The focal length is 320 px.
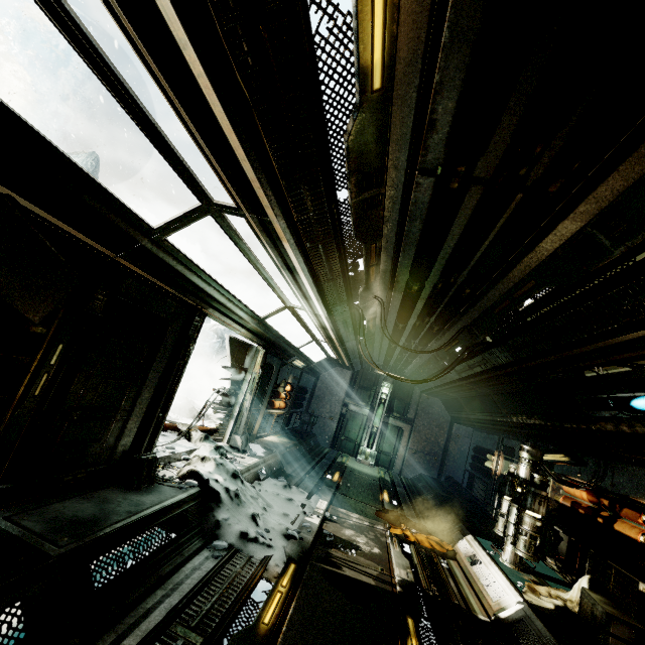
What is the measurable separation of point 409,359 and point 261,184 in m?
10.6

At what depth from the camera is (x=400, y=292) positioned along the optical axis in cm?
669

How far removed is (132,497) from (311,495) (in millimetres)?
4917

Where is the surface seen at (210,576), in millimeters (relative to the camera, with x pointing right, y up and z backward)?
(-1359, -3078, -3900)

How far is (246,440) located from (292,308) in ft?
12.6

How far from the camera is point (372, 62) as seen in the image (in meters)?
2.08

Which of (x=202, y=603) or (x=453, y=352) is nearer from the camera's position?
(x=202, y=603)

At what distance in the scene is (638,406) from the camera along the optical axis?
5.16 meters

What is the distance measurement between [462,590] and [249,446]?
546 centimetres

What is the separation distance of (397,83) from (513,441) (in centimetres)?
1217

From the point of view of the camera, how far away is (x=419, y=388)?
15.9m

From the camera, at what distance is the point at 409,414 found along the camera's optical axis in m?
16.1

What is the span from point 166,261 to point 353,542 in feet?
20.0

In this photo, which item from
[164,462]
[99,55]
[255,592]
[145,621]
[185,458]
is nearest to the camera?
[99,55]

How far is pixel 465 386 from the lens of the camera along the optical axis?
32.1 feet

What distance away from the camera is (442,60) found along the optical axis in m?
2.26

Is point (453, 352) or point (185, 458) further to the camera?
point (453, 352)

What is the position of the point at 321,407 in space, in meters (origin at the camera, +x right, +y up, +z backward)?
(-0.03, -4.44, -16.81)

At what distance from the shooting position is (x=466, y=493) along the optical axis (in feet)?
45.3

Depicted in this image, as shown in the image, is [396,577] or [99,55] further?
[396,577]

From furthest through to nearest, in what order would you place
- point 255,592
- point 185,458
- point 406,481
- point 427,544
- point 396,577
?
point 406,481, point 255,592, point 427,544, point 185,458, point 396,577

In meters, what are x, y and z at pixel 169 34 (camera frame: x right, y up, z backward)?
(-0.82, 1.54, -1.73)

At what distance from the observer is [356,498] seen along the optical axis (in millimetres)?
9297
